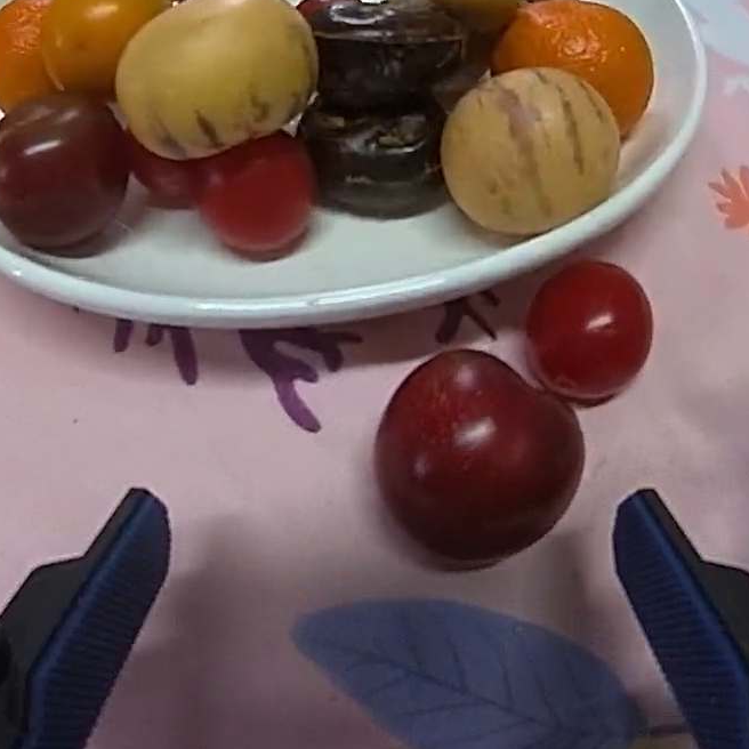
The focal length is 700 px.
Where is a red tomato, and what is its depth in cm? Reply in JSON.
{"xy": [589, 323], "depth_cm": 14.7}
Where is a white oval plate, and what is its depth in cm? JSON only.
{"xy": [158, 267], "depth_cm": 17.0}
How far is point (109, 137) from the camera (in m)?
0.156
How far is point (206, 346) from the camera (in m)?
0.167
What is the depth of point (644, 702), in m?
0.119
